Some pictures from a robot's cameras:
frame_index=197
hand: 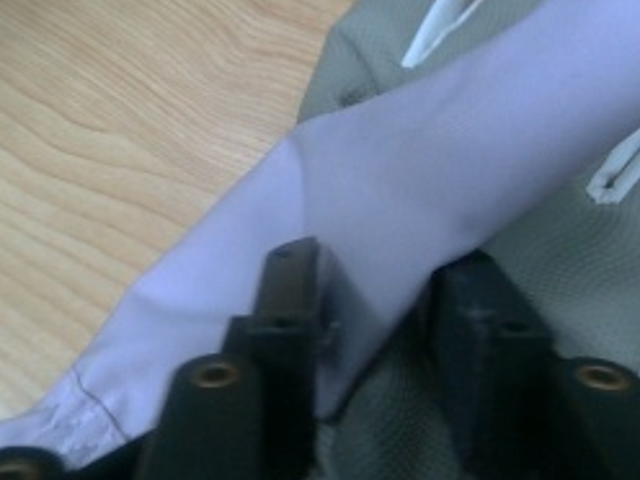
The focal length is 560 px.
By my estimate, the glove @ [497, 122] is 0.081 m from the camera.
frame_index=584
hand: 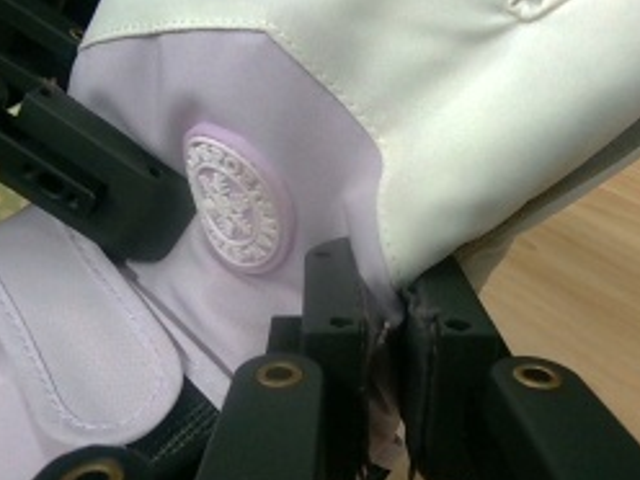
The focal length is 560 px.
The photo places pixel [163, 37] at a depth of 0.101 m.
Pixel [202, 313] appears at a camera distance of 0.117 m.
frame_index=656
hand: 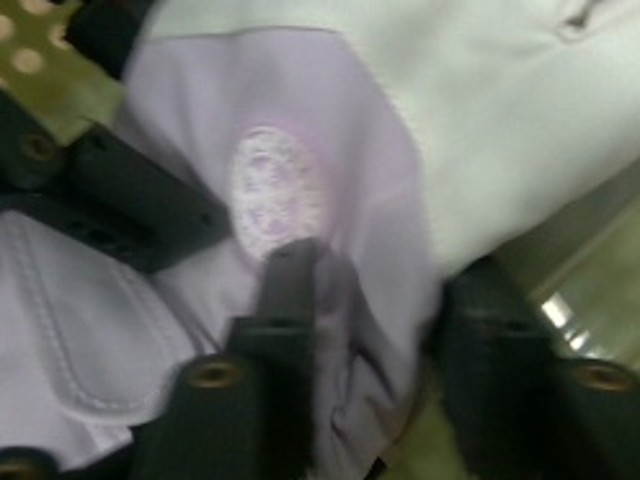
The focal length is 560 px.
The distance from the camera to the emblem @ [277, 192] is 0.095 m.
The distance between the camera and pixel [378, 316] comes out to 0.086 m.
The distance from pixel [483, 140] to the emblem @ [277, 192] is 0.034 m.
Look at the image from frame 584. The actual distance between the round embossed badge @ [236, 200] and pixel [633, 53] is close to 0.069 m.
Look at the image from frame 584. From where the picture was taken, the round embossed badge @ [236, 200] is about 0.108 m away.
